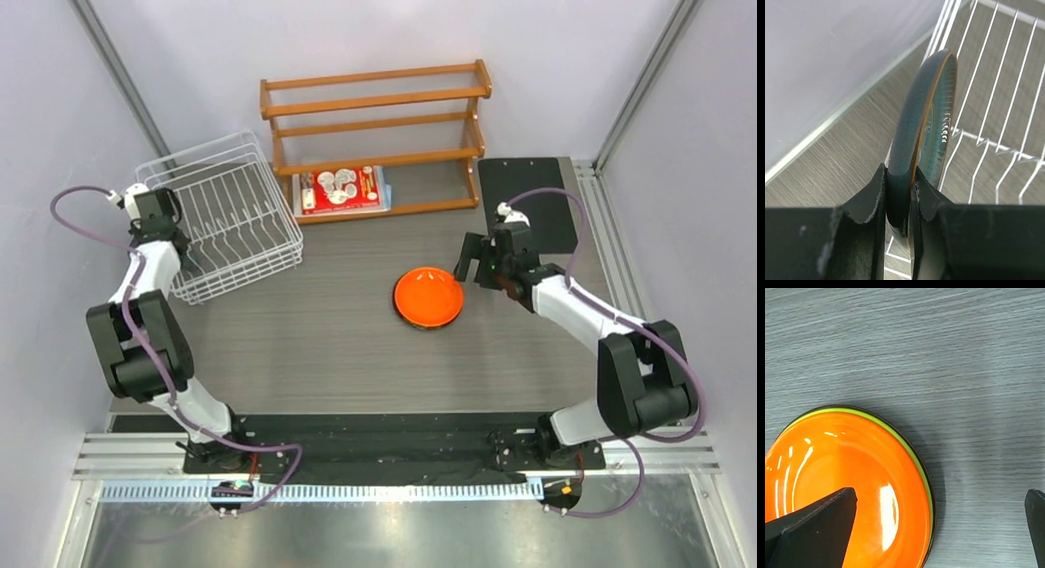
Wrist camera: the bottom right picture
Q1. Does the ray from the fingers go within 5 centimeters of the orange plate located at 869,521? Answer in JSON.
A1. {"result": false}

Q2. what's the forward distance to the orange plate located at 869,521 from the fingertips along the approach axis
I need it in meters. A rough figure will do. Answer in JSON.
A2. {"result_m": 0.03}

